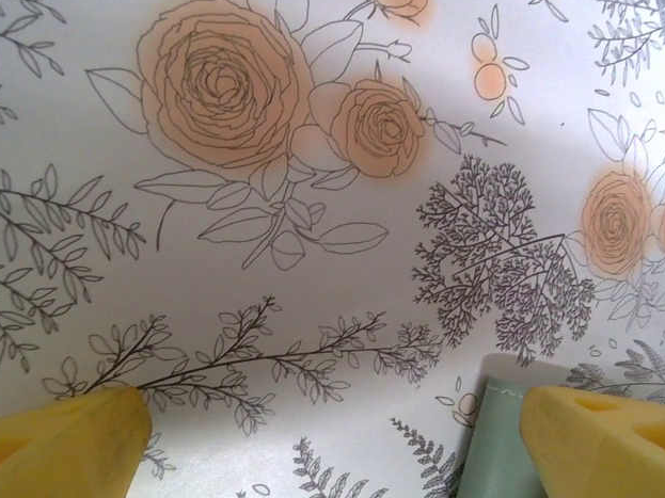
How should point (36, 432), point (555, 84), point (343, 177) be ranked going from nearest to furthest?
point (36, 432) < point (343, 177) < point (555, 84)

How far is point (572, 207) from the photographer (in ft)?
0.48

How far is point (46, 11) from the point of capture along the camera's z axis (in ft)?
0.28

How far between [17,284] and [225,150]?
51 millimetres

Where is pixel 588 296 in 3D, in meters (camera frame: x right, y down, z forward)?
(0.095, 0.018, 0.152)

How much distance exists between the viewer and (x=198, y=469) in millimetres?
101

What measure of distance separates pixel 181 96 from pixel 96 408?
6.7 centimetres

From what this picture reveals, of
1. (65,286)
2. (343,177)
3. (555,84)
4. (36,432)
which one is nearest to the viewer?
(36,432)

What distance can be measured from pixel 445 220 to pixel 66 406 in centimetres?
10.3

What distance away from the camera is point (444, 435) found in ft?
0.43

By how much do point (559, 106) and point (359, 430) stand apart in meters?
0.12

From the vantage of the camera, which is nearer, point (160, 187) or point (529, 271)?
point (160, 187)

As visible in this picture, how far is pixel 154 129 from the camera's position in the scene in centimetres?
9.3

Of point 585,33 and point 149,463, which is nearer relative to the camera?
point 149,463

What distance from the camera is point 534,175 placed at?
13.7cm

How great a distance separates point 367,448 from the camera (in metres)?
0.12

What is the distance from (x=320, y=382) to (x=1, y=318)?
2.88 inches

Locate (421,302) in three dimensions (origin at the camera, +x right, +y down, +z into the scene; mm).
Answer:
(26, 16, 123)

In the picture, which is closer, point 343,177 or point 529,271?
point 343,177

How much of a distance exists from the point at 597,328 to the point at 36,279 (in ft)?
0.58

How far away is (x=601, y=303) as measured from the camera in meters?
0.15

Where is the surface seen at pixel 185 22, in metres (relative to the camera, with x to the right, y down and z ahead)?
(-0.033, -0.051, 0.094)

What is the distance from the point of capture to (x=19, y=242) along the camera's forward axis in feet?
0.28
